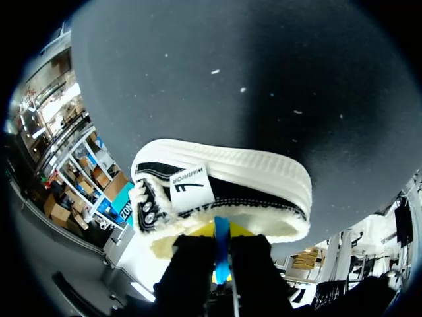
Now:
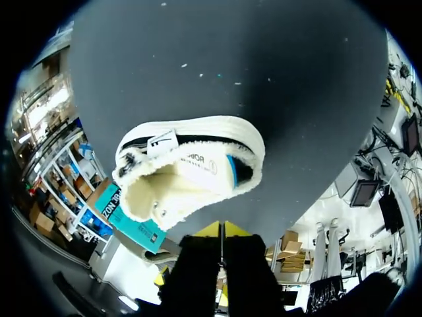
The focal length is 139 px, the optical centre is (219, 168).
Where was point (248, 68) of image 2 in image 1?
[314, 91]
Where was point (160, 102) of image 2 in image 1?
[181, 117]
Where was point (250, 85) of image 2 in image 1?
[313, 116]
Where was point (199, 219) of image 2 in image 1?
hidden
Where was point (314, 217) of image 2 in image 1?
hidden
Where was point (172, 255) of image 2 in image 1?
hidden
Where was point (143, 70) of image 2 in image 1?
[154, 75]
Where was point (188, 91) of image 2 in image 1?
[222, 109]
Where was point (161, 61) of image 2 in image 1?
[178, 62]
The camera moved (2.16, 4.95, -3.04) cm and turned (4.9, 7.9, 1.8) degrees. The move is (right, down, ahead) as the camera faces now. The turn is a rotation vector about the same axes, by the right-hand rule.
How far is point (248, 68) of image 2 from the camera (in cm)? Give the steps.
Match in image 1: (314, 91)
Lens distortion: too large to triangulate
Depth ≈ 10.2 cm
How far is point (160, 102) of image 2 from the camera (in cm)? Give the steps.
Match in image 1: (181, 117)
Lens distortion: too large to triangulate
Depth ≈ 15.6 cm
